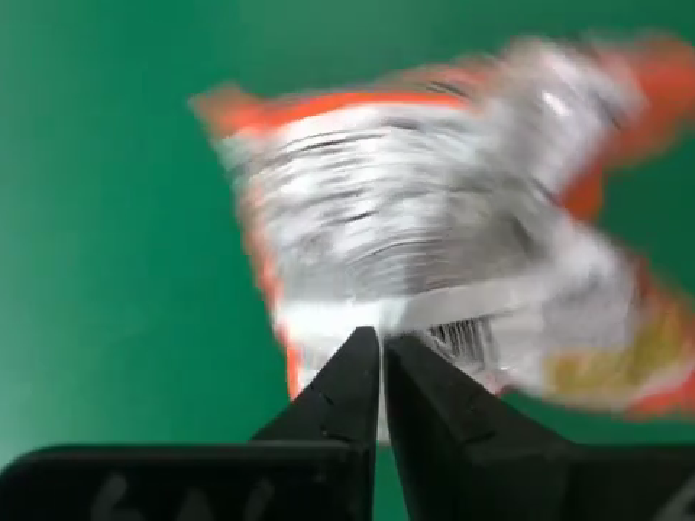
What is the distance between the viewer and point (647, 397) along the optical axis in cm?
15.2

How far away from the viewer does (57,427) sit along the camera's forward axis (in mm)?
173

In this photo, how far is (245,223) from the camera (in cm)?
16.0

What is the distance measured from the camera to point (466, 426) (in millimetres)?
62

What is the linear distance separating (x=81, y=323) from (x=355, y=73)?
0.429ft

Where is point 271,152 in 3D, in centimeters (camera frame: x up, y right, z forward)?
(3.2, -2.2, 13.7)

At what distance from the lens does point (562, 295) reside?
0.459 feet

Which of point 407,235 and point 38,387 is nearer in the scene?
point 407,235

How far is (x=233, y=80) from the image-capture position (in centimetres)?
15.5

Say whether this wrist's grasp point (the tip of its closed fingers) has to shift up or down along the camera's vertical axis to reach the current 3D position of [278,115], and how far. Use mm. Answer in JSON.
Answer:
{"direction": "up", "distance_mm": 63}

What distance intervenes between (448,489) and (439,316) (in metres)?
0.072

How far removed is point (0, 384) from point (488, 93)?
199 millimetres

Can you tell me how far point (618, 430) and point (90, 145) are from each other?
8.16 inches

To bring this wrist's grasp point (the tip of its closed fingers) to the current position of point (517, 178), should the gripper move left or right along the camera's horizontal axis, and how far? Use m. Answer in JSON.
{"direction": "right", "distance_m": 0.041}

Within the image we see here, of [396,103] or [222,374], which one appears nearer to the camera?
[396,103]

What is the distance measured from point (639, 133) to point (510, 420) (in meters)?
0.127

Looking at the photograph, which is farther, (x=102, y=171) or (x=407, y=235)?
(x=102, y=171)

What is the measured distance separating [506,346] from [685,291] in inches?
2.77

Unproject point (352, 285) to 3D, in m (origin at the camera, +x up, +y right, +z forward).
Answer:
(-0.007, 0.001, 0.131)

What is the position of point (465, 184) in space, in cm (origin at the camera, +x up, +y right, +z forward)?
(2.1, 3.3, 13.2)

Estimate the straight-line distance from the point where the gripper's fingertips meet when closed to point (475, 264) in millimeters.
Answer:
41

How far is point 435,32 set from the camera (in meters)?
0.150

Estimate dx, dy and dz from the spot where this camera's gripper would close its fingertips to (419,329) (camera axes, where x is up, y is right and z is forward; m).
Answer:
(0.001, 0.012, 0.020)

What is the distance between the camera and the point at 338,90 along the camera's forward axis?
0.154 m

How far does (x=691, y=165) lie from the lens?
0.497 feet
